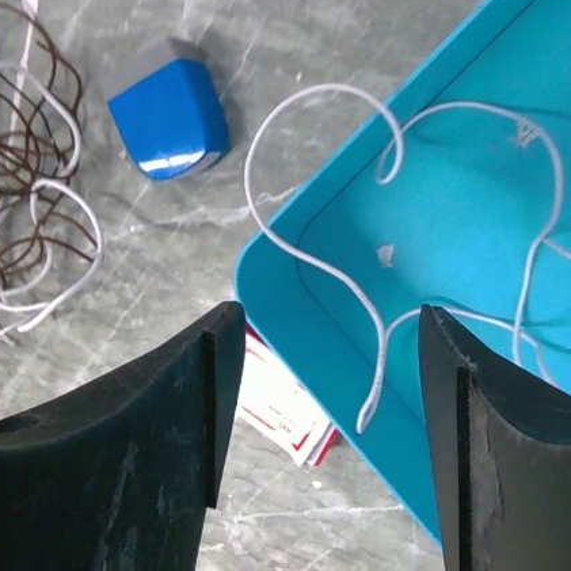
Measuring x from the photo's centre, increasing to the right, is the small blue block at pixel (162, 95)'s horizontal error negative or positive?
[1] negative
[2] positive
1
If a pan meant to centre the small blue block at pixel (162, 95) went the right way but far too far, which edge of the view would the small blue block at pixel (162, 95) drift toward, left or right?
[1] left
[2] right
2
